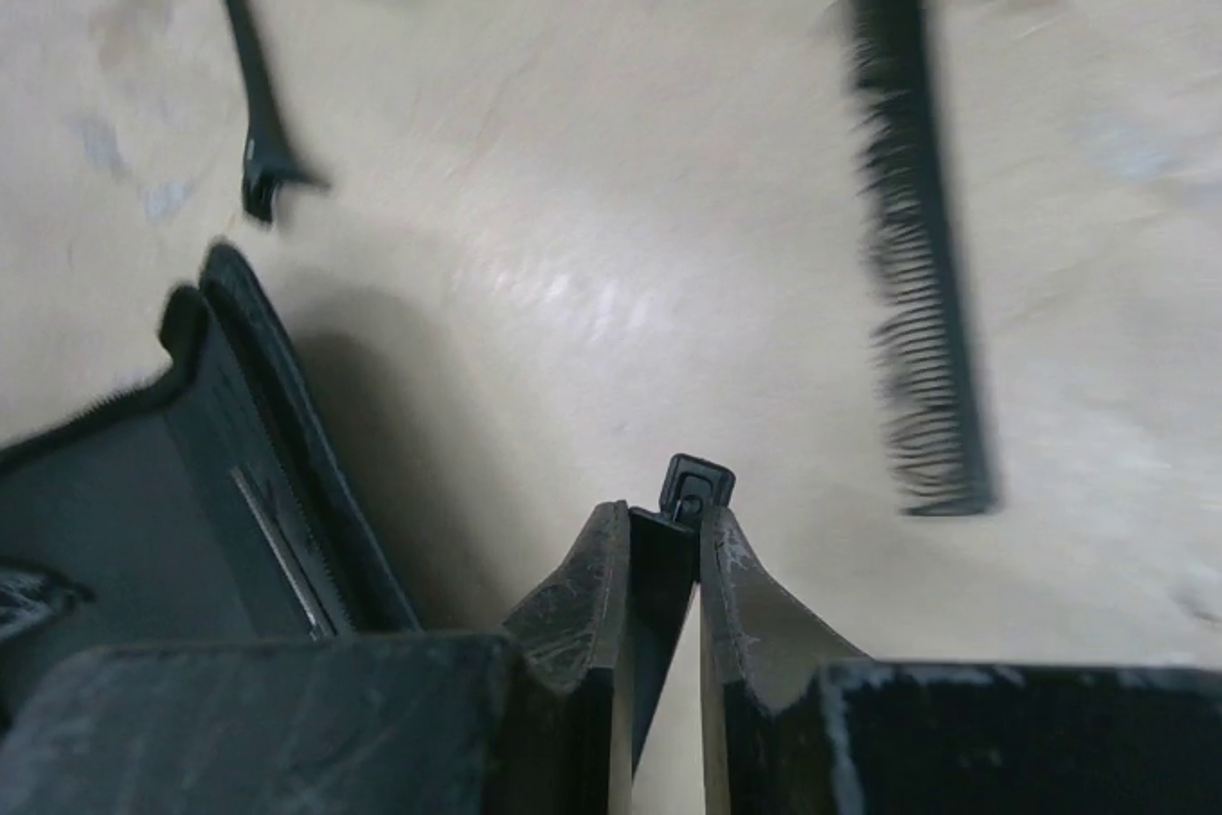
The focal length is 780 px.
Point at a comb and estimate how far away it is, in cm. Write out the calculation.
Pixel: (918, 258)
Edge pixels: (868, 239), (952, 227)
Size in pixels = √((952 - 868)² + (239 - 227)²) = 85 px
True size ≈ 2.2 cm
Depth = focal length · true size / size in pixels = 780 · 2.2 / 85 = 20.2 cm
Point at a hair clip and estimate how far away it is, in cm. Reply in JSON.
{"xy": [697, 488], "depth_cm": 15.2}
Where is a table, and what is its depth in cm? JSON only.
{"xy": [1163, 402], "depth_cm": 19.3}
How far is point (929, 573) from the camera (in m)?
0.206
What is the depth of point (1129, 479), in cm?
19.4
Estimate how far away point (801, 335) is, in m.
0.216
